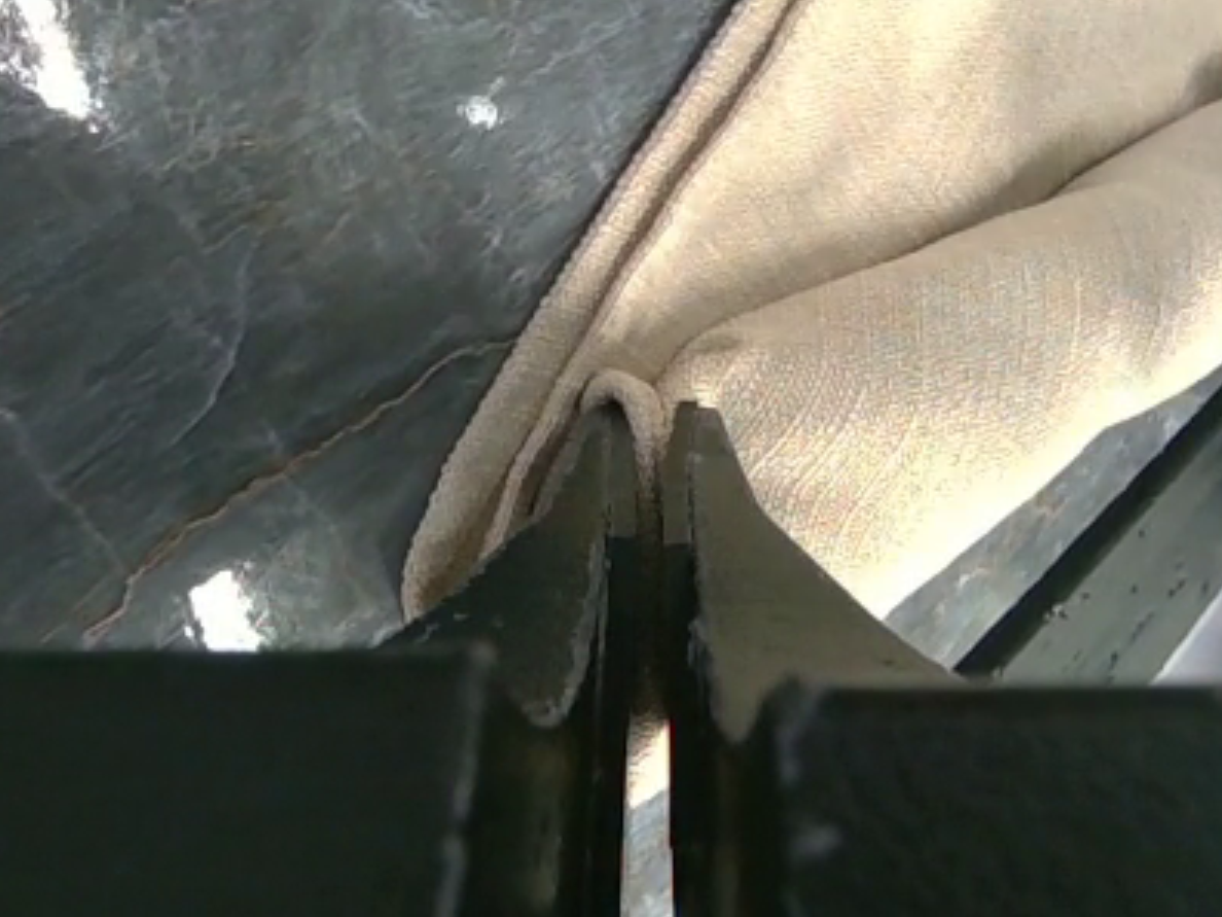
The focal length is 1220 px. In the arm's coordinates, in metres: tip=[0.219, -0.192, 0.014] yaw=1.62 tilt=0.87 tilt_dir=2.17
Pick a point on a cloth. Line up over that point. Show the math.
Cloth: pixel (964, 202)
Going straight down, the gripper lands at: (592, 401)
Gap right in the image: about 0.079 m
Gap up in the image: about 0.005 m
Image right, in the arm's axes = (cos(yaw), sin(yaw)) = (cos(1.62), sin(1.62)) = (-0.049, 0.999)
Image up, in the arm's axes = (-sin(yaw), cos(yaw)) = (-0.999, -0.049)
Move = gap right * image right + gap up * image up = 0.079 * (-0.049, 0.999) + 0.005 * (-0.999, -0.049) = (-0.009, 0.079) m
New position = tip + move = (0.219, -0.192) + (-0.009, 0.079) = (0.210, -0.113) m
Distance to move = sqrt((-0.009)^2 + 0.079^2) = 0.080 m
Lined up before moving (within 0.02 m)? 0.080 >= 0.02, so no
